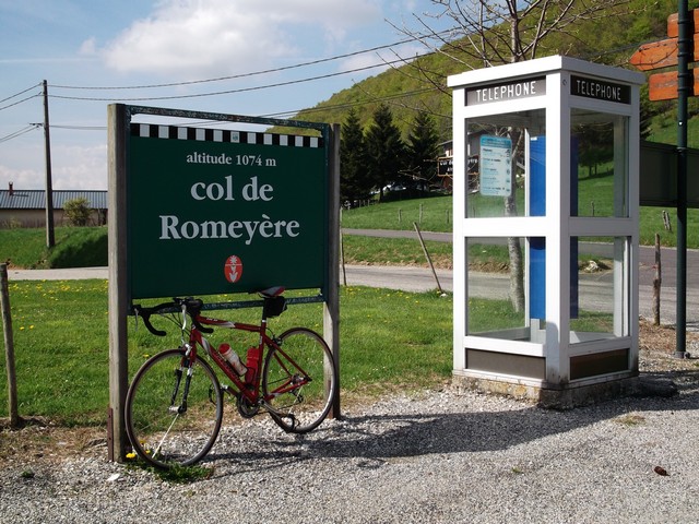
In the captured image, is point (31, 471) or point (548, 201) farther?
point (548, 201)

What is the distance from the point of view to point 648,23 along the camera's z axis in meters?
38.7

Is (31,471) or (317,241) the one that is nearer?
(31,471)

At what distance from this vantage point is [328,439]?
605cm

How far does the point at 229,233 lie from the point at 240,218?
14 centimetres

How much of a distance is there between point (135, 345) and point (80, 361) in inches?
38.7

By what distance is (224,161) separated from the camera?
594 cm

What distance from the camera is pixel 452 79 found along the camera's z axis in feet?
25.5

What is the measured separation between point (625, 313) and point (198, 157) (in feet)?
14.5

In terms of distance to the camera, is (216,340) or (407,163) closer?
(216,340)

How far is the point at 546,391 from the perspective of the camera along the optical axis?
7117 mm

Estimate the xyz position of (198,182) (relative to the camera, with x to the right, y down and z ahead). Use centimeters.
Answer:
(-107, -56, 580)

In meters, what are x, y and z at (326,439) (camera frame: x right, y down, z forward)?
(-0.17, 1.32, 6.05)

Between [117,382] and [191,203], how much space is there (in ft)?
4.38

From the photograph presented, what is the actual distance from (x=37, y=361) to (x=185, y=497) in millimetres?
4846

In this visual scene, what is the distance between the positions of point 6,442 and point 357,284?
598 inches

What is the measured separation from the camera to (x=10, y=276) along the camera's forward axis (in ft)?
93.4

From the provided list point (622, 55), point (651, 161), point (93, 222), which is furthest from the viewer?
point (93, 222)

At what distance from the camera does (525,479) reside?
506cm

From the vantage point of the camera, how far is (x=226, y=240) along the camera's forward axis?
19.5ft

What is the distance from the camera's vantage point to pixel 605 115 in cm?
774

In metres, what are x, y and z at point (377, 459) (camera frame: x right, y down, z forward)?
(0.19, 1.33, 5.53)

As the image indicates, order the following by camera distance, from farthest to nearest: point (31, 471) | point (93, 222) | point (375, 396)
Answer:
1. point (93, 222)
2. point (375, 396)
3. point (31, 471)
